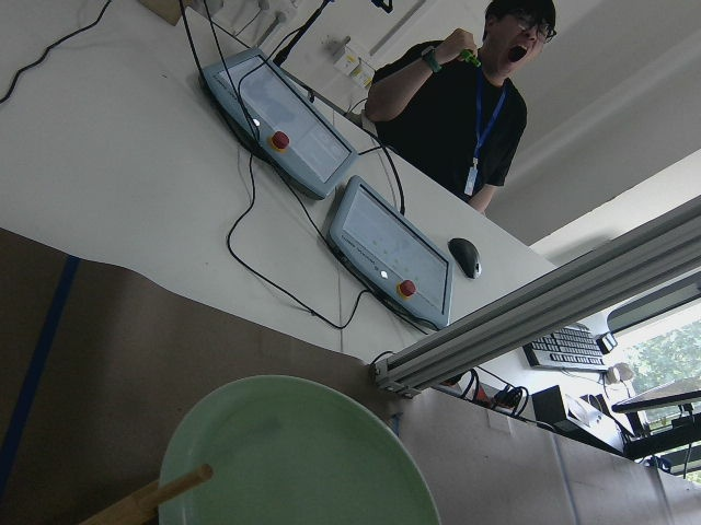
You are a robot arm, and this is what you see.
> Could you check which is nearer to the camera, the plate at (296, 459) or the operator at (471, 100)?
the plate
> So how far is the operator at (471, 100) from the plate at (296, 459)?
around 55.0 inches
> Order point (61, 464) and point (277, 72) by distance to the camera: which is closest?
point (61, 464)
